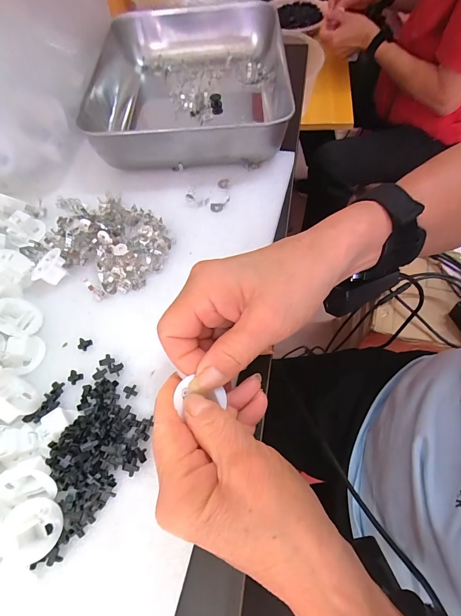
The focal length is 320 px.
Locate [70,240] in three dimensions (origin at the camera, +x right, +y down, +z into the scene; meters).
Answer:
(-0.137, -0.053, 0.301)

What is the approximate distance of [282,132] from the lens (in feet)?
1.01

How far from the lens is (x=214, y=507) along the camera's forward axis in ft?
0.43

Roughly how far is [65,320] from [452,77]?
87.9cm

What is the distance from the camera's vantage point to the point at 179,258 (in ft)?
0.97

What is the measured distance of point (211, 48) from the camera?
455 mm

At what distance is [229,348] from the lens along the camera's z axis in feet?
0.59

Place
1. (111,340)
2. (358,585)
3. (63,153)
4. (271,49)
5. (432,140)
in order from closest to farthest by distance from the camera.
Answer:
(358,585) < (111,340) < (63,153) < (271,49) < (432,140)

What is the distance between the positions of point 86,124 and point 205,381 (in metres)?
0.28

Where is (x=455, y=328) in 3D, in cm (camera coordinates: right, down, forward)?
(38.5, 4.2, 51.3)

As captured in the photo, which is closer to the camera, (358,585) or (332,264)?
(358,585)

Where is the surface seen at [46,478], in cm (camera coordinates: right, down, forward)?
(-11.0, 10.7, 18.8)

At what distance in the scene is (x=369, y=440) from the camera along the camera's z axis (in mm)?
311

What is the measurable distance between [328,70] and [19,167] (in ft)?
2.47

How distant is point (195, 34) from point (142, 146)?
0.23 metres

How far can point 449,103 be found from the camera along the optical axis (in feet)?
2.38

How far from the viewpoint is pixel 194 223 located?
1.017 feet

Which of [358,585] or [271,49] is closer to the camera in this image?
[358,585]

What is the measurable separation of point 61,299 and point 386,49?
2.804 ft

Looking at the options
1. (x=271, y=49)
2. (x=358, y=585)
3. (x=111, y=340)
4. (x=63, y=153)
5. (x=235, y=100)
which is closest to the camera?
(x=358, y=585)

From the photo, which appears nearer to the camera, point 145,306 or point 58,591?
point 58,591

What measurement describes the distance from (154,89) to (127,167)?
7.87 inches

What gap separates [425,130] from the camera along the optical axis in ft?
2.68
